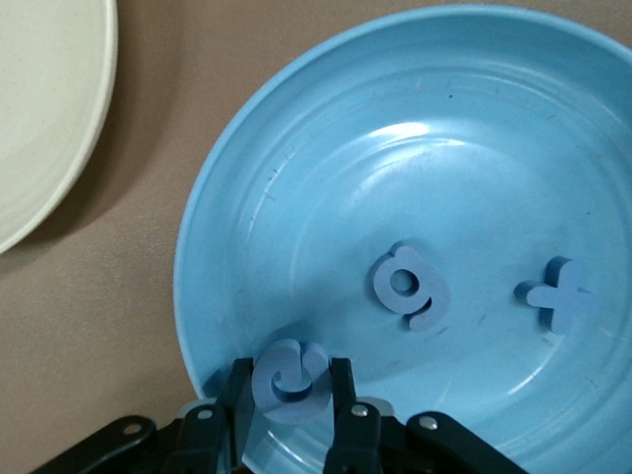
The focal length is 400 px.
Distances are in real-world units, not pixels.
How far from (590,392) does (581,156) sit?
94mm

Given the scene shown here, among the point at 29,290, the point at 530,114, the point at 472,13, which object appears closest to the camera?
the point at 472,13

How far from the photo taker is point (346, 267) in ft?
0.527

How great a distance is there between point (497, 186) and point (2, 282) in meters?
0.216

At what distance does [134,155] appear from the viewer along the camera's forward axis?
6.43 inches

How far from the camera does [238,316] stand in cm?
16.1

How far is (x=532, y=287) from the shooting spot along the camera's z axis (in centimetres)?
15.2

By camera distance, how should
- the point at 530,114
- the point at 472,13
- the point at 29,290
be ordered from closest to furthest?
the point at 472,13, the point at 530,114, the point at 29,290

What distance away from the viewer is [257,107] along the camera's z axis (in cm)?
13.3

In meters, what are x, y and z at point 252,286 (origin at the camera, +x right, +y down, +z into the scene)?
(-0.026, 0.020, 0.161)

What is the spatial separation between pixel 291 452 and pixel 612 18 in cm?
20.8

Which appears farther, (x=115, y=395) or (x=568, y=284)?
(x=115, y=395)

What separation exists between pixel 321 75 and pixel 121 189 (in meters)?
0.096

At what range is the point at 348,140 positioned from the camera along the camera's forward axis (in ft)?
0.498

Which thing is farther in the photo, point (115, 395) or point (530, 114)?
point (115, 395)

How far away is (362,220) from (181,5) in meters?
0.110

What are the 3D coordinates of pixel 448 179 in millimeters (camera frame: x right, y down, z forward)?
(52, -22, 154)

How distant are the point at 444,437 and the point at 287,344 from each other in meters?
0.061

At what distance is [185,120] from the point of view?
6.31 inches

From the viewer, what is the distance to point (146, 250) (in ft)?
0.556

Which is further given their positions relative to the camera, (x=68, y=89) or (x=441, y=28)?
(x=68, y=89)

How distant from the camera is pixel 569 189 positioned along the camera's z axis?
15.0 cm

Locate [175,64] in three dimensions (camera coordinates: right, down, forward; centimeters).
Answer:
(-5.6, -6.9, 15.7)
